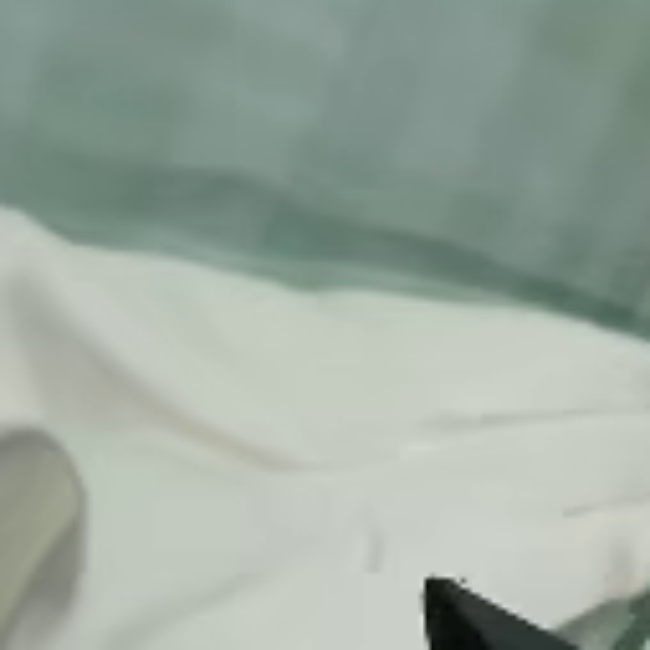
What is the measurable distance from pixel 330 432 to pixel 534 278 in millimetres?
104

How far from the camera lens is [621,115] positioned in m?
0.404

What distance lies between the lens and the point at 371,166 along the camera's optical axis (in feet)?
0.968

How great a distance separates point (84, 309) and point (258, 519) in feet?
0.369

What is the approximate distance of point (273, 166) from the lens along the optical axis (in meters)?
0.263

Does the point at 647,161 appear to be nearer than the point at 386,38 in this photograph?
No

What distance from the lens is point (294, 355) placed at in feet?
0.994

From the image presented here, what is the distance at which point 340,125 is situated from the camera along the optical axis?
0.278 meters

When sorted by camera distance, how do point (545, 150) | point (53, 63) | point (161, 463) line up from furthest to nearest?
point (545, 150) → point (161, 463) → point (53, 63)

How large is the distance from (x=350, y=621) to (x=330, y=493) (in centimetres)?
7.1

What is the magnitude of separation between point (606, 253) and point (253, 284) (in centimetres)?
20.7

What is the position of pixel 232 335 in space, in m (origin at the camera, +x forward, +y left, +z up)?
(0.277, 0.021, -0.002)

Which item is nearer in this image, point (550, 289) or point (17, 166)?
point (17, 166)

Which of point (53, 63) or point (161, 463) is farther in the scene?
point (161, 463)

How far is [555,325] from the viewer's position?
0.437 m

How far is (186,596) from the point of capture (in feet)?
1.020

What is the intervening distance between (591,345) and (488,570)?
0.322 feet

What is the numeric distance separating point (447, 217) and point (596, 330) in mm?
155

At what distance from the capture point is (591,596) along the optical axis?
2.112ft

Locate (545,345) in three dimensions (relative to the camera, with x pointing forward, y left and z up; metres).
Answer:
(0.440, -0.076, -0.007)

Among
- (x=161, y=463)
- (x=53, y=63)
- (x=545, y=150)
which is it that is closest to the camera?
(x=53, y=63)

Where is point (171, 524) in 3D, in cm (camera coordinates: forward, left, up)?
(29.0, 3.6, -4.8)

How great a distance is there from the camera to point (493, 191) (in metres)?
0.354
